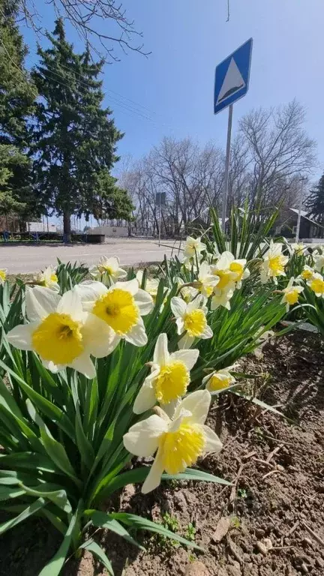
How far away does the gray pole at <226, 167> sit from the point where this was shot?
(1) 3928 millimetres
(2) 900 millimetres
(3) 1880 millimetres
(1)
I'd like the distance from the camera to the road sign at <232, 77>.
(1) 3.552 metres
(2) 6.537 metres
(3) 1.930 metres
(1)
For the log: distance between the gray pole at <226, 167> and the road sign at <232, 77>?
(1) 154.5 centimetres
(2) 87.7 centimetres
(2)
